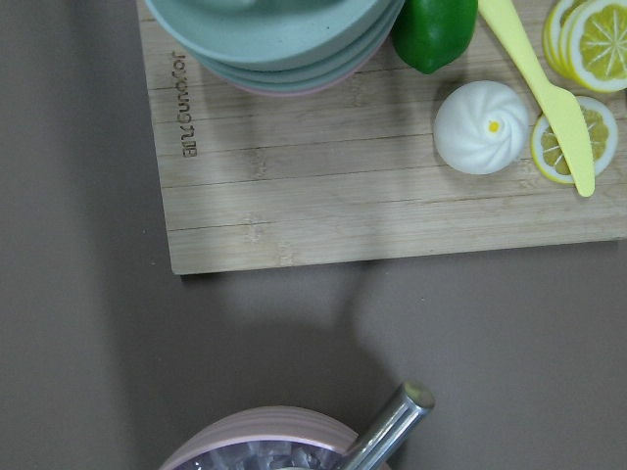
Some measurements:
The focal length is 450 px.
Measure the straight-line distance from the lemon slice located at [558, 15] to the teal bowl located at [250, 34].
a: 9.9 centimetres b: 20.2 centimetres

b

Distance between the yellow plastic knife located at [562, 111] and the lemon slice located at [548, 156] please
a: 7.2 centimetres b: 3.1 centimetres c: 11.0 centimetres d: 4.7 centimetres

b

